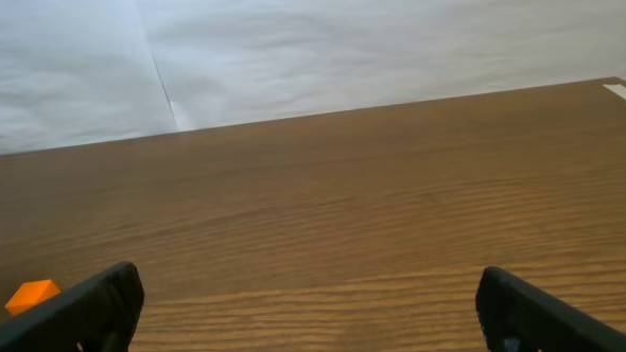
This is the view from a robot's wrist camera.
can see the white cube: no
pale wall pixel: (341,47)
the orange cube observed depth: 11.9 inches
